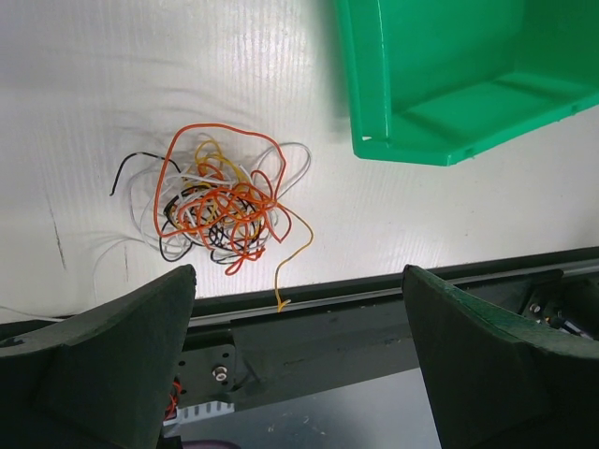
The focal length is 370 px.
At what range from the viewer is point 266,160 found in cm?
27.4

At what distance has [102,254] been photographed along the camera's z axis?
0.874 feet

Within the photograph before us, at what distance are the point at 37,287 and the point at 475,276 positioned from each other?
0.447 metres

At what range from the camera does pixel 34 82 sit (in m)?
0.202

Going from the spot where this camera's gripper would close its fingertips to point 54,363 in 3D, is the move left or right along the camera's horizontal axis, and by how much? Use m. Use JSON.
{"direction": "left", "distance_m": 0.043}

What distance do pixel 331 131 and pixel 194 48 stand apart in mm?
112

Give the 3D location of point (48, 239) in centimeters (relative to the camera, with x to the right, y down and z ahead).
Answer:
(-17.3, 0.7, 24.7)

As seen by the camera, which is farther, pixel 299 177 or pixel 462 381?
pixel 299 177

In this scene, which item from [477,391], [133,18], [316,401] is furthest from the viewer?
[316,401]

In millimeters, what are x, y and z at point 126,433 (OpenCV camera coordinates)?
(-44, 51, 91)

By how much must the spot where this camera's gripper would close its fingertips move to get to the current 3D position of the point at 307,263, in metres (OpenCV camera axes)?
(0.007, 0.013, 0.191)

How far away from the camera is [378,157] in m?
0.257

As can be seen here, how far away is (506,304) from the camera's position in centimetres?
50.1

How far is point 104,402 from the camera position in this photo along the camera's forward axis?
0.081 metres

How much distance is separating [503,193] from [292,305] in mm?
251

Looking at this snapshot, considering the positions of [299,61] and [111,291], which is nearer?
[299,61]

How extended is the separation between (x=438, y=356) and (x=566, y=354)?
0.175 ft

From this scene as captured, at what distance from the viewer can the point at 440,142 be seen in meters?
0.242

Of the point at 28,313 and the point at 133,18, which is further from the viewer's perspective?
the point at 28,313

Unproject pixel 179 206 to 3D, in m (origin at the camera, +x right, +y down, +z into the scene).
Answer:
(-0.085, -0.017, 0.255)

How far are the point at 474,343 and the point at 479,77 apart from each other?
0.282 metres

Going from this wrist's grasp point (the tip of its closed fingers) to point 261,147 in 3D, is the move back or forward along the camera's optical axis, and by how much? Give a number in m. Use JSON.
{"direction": "forward", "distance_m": 0.118}

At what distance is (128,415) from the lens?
92 millimetres

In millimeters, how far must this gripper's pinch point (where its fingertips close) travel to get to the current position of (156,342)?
60

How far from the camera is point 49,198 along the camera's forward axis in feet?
0.770

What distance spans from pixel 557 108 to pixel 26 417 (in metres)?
0.308

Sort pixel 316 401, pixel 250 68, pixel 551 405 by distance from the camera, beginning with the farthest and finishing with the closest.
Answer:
1. pixel 316 401
2. pixel 250 68
3. pixel 551 405
